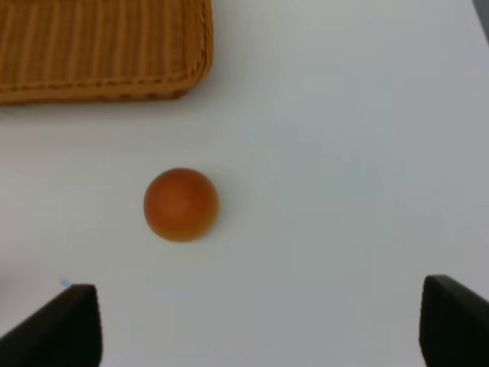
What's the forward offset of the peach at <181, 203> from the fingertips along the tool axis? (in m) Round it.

0.25m

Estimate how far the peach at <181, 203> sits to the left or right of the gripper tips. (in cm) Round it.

5cm to the left

